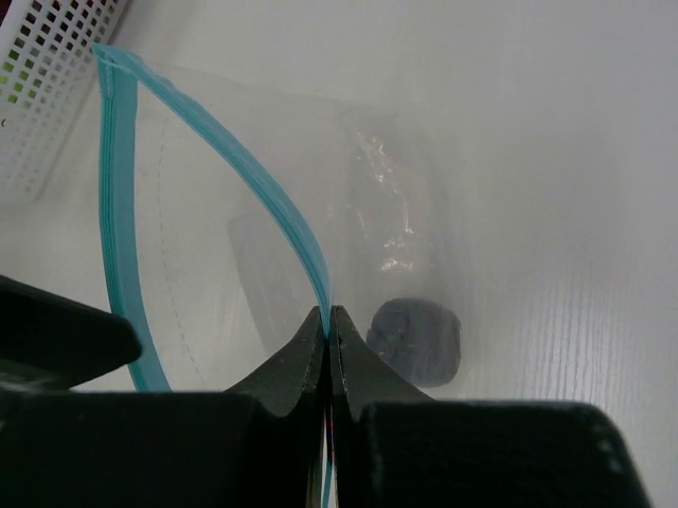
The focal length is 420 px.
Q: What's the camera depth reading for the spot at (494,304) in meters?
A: 0.28
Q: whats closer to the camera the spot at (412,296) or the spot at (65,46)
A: spot at (412,296)
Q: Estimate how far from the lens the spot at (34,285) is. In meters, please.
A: 0.40
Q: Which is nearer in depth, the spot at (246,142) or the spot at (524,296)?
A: spot at (524,296)
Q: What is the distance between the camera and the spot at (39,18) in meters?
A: 0.32
